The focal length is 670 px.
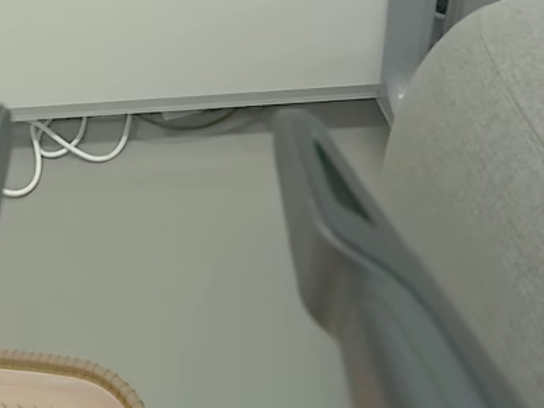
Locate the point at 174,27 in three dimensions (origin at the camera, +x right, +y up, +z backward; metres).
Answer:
(-0.112, 0.201, -0.738)

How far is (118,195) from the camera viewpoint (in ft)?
2.61

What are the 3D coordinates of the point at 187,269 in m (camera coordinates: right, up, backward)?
(-0.092, -0.069, -0.721)

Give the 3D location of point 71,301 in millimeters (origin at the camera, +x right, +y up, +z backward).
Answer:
(-208, -102, -682)

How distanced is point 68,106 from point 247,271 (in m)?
0.30

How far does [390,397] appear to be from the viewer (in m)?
0.07

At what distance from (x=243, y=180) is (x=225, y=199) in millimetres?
37

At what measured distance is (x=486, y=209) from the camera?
1.207 ft

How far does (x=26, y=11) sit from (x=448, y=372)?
731 millimetres

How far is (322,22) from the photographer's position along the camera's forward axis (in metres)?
0.76

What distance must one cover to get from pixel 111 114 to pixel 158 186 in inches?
4.34

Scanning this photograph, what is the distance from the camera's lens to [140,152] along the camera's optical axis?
85.1cm

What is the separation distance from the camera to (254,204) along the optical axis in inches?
31.22

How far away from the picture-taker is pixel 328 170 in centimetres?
9.3

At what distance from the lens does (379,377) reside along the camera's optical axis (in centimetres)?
7.3

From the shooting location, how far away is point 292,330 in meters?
0.67

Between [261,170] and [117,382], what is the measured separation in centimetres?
42.7

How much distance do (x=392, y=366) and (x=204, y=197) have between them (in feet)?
2.41
